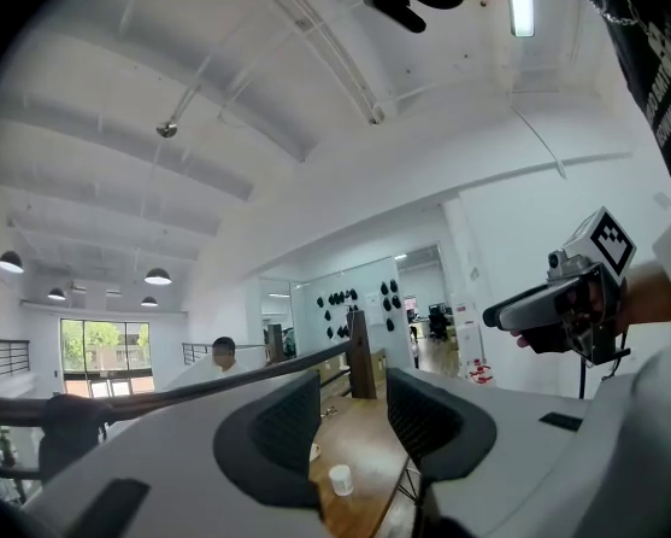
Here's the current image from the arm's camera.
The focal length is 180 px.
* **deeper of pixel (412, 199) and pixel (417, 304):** Pixel (417, 304).
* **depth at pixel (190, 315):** 5.16 meters.
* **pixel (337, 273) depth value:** 4.22 meters.
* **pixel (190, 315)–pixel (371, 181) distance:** 6.64 meters.
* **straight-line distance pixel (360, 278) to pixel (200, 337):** 4.87 meters.
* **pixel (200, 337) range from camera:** 4.50 meters.
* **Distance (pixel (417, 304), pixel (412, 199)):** 5.50 meters.
